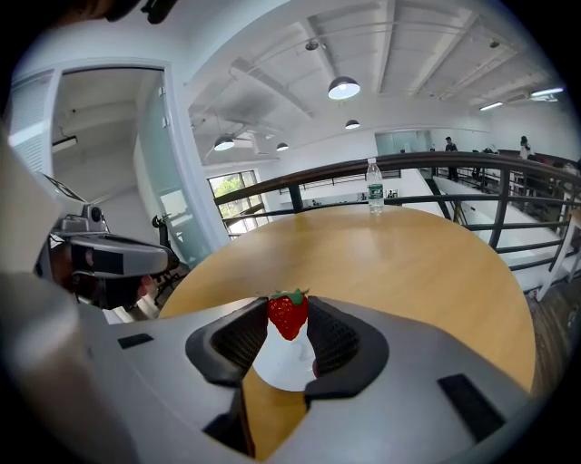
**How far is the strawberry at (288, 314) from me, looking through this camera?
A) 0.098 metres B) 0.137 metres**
A) 0.098 metres

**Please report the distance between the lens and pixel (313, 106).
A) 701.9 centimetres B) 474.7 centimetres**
B) 474.7 centimetres

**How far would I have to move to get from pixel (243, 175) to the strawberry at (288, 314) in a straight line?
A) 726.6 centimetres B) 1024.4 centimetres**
A) 726.6 centimetres

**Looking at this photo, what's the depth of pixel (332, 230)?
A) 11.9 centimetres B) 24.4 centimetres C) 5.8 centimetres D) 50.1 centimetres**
D) 50.1 centimetres

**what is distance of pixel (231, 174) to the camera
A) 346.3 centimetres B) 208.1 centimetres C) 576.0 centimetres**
C) 576.0 centimetres

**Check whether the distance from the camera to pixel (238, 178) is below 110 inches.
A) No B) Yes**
A) No

